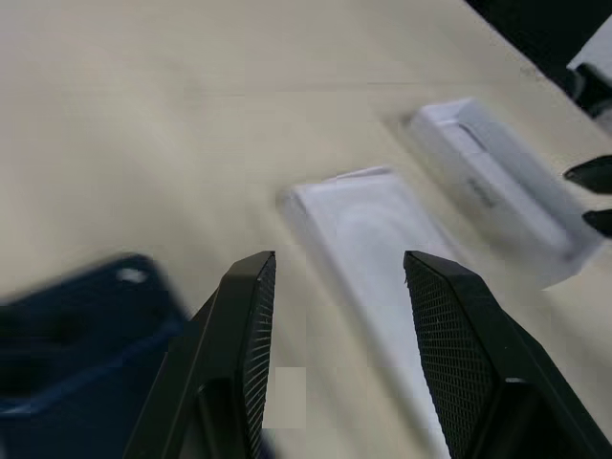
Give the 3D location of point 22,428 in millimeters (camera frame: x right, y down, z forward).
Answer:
(-95, 66, 125)

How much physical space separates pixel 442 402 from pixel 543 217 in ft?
1.045

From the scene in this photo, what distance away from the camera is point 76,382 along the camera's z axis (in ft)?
0.449

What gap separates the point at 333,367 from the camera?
0.185 m

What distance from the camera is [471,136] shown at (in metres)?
0.355

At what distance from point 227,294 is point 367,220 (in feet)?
0.596

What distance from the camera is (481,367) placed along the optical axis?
62 mm

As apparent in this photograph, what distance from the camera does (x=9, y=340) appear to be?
0.135 meters

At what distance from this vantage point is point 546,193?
13.00 inches

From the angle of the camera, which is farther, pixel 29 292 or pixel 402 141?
pixel 402 141

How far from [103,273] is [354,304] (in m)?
0.125

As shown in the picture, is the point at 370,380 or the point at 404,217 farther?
the point at 404,217

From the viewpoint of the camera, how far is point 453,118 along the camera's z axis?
1.166 ft

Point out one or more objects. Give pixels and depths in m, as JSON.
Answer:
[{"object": "lid", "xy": [488, 182], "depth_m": 0.303}]

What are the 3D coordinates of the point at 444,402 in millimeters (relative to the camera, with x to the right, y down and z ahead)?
(28, 35, 76)

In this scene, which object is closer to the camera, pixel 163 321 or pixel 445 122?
pixel 163 321

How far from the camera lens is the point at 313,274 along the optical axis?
210 mm

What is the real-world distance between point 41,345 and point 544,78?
69.1 cm
